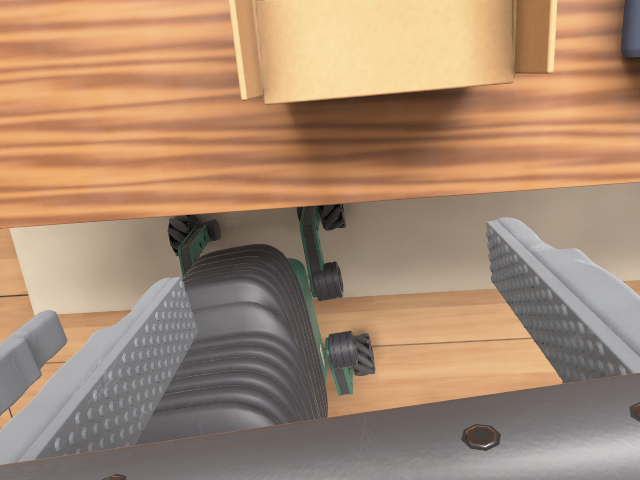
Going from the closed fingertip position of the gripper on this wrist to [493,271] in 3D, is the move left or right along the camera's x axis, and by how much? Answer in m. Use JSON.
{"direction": "right", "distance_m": 0.055}

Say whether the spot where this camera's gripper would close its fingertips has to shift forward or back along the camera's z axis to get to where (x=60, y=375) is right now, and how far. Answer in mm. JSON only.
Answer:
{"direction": "back", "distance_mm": 57}

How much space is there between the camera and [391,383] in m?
1.59

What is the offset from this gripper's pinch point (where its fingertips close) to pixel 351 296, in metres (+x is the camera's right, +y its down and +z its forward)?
(0.088, 0.153, 1.312)

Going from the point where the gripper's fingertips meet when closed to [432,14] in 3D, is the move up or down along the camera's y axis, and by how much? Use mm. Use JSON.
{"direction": "up", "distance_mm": 202}

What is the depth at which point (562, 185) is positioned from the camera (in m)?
0.59

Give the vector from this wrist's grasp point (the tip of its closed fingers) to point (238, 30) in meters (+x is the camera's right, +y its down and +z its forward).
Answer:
(-0.063, -0.163, 0.174)

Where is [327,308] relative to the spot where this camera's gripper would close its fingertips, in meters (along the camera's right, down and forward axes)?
(0.017, 0.191, 1.334)

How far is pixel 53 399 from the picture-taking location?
0.384ft

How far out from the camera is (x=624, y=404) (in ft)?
0.21

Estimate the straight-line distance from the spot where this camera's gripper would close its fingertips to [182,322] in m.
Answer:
0.06

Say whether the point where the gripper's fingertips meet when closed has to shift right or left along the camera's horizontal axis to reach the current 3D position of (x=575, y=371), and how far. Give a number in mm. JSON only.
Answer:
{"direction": "right", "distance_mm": 52}

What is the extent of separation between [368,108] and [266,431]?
538 mm

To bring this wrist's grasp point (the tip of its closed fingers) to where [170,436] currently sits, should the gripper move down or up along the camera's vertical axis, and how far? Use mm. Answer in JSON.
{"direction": "down", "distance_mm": 254}

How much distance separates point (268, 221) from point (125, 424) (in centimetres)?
131.2

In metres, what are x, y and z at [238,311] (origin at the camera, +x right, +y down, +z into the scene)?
(-0.143, 0.126, 0.887)

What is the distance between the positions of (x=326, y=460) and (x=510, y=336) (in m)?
1.58

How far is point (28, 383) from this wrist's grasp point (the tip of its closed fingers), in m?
0.20

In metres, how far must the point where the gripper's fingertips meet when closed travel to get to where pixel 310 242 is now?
1.01

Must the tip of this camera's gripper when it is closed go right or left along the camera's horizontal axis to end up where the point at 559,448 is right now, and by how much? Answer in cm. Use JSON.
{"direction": "right", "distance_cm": 2.3}
